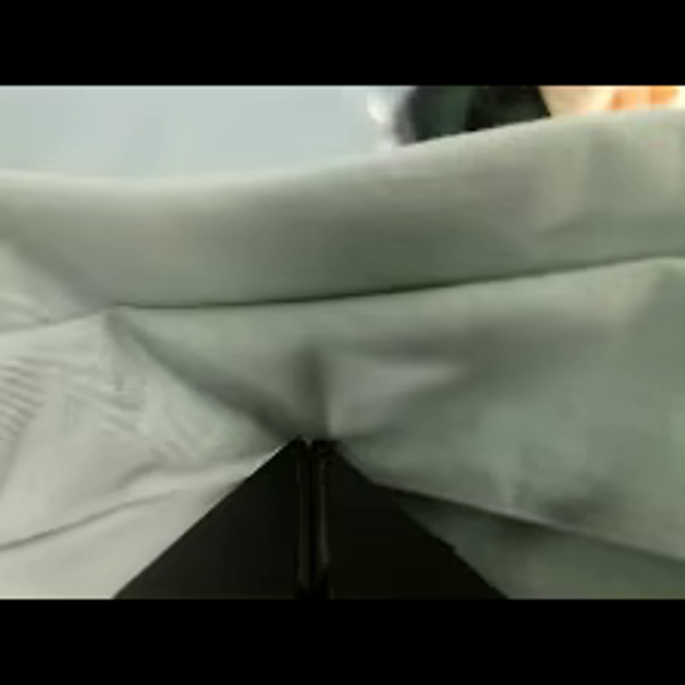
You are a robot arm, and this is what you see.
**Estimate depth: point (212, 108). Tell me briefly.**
21.8 centimetres.

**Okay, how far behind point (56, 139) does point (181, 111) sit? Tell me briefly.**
by 2.8 centimetres

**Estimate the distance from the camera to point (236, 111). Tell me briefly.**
Close to 22.5 centimetres.

